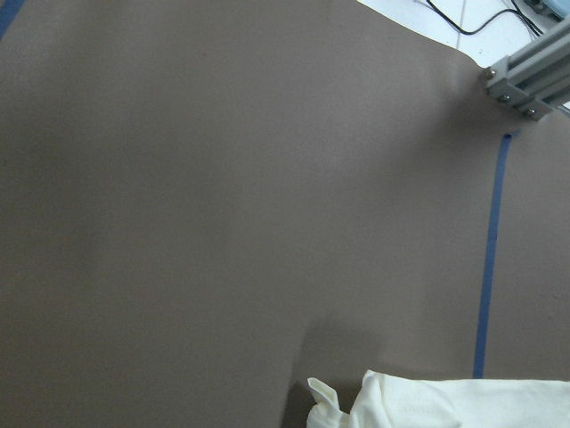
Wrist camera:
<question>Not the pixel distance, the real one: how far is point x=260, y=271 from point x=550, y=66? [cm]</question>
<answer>29.4</answer>
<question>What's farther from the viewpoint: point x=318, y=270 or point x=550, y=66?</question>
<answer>point x=550, y=66</answer>
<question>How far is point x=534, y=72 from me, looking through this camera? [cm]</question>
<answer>35.3</answer>
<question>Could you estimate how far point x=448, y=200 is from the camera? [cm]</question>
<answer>34.8</answer>
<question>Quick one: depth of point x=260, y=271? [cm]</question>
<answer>27.8</answer>
